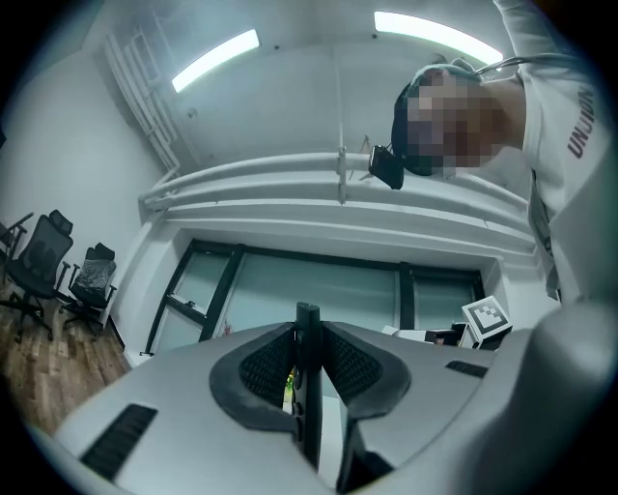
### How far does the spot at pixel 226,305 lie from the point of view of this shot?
That's 4.3 feet.

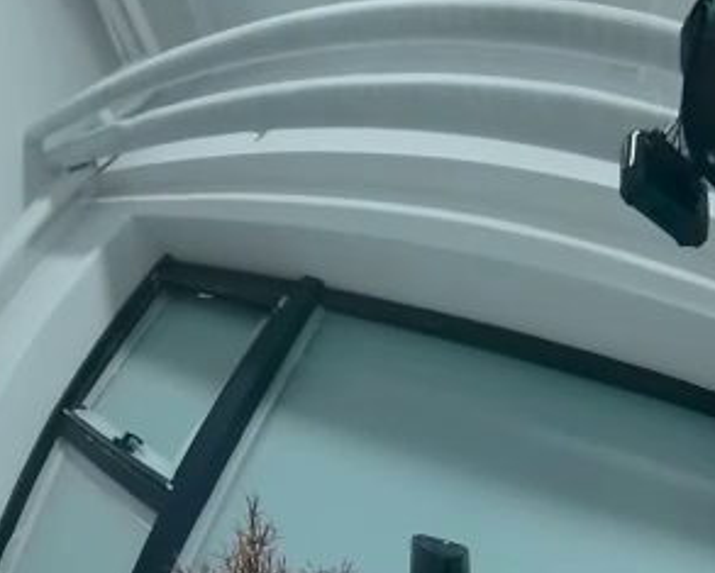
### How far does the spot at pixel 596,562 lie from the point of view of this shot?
That's 2.0 feet.

